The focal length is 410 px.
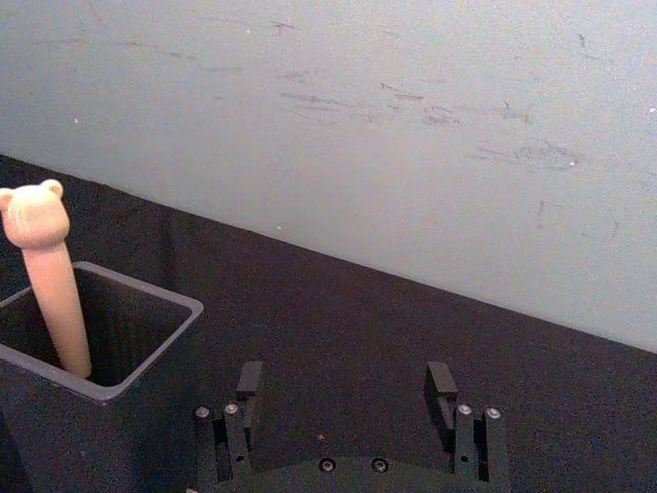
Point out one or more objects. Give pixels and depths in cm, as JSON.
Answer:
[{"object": "handle", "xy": [47, 277], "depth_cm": 14.9}, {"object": "holder", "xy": [133, 406], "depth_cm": 12.4}]

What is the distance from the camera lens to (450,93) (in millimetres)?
351

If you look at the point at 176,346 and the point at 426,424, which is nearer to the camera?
the point at 176,346

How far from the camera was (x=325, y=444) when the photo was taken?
0.257 m

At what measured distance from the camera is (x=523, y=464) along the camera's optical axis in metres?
0.261

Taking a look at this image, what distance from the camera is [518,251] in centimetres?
39.1

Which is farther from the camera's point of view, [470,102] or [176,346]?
[470,102]

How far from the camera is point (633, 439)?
0.947 ft

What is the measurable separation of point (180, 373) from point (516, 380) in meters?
0.277

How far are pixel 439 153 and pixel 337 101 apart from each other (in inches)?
4.31

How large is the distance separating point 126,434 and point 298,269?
0.295 metres

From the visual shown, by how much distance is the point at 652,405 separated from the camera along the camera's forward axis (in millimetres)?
317

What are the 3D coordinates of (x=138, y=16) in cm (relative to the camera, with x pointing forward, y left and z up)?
(41.7, 19.6, 24.0)

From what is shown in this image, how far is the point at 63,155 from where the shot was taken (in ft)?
1.765

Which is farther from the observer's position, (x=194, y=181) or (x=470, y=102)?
(x=194, y=181)

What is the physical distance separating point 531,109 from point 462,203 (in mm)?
99

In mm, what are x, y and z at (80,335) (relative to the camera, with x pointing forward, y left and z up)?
(170, 104, -38)

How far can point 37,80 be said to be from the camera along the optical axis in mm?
498
